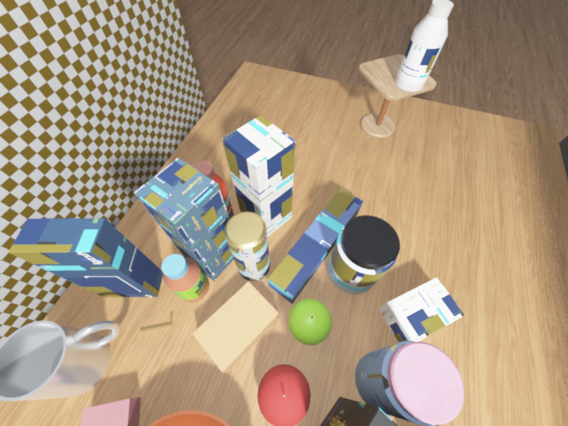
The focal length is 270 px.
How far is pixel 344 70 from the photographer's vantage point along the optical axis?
75.14 inches

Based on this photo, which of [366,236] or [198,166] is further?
[198,166]

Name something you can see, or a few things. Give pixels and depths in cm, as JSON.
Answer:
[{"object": "box", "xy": [262, 170], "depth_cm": 33.3}, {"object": "bottle", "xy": [184, 277], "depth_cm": 36.1}, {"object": "jar", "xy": [363, 253], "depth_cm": 33.9}]

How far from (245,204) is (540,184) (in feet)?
1.934

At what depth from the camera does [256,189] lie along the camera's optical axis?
1.189 ft

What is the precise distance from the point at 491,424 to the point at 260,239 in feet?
1.231

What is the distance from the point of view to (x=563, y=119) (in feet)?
5.416

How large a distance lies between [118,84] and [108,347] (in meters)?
0.557

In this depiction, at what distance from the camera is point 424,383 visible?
24.8 centimetres

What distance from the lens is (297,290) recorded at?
39.5cm

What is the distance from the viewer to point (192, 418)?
317mm

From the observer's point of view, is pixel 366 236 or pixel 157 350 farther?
pixel 157 350

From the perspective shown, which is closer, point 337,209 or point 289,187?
point 289,187

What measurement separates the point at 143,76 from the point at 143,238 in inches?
17.74

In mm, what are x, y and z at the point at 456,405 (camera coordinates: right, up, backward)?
(151, -168, -239)

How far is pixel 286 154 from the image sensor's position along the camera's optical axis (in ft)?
1.145

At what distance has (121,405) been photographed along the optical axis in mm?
330

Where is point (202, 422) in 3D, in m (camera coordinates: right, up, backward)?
(-0.096, -0.247, -0.321)
